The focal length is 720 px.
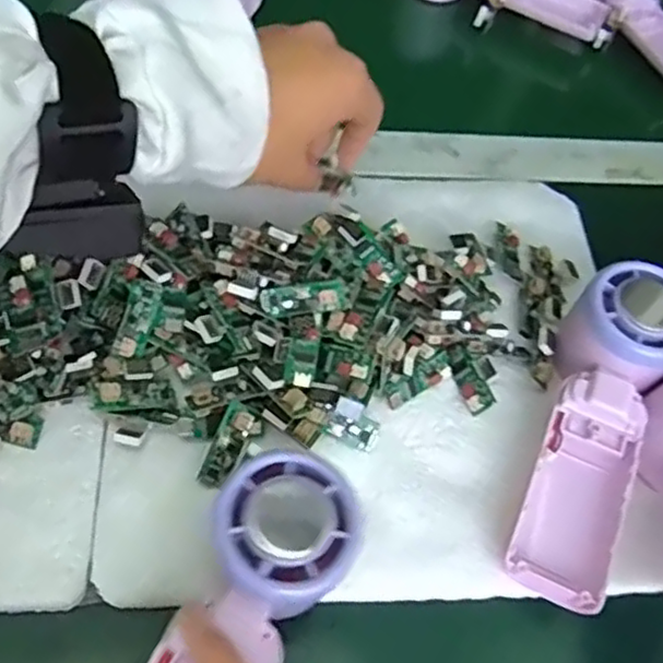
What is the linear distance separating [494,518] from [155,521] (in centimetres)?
15.5

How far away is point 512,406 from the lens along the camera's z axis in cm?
36.5

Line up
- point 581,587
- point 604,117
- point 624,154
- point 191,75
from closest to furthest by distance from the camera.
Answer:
point 191,75
point 581,587
point 624,154
point 604,117

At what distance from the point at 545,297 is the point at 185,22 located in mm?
240

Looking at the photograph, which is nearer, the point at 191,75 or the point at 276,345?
the point at 191,75

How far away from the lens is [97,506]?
1.025ft

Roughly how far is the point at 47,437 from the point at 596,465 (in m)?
0.25

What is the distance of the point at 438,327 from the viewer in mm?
359

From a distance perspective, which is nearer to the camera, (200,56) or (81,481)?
(200,56)

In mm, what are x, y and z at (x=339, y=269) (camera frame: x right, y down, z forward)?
(4, -32, 367)

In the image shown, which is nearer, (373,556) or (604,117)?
(373,556)

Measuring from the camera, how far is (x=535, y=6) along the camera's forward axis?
539 mm

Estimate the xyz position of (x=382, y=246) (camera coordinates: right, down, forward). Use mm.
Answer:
(27, -45, 379)

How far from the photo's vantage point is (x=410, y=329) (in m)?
0.36

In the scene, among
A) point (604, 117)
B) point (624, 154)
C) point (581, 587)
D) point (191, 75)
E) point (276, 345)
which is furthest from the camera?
point (604, 117)

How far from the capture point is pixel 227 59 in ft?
0.90

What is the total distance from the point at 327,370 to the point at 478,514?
97 millimetres

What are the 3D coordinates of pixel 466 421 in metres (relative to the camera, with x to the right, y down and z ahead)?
(0.067, 0.045, 0.359)

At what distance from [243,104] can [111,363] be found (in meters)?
0.14

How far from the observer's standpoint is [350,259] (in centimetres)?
36.9

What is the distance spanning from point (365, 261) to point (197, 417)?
11.9 cm

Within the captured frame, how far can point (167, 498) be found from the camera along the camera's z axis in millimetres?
322

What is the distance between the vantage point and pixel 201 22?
0.27m
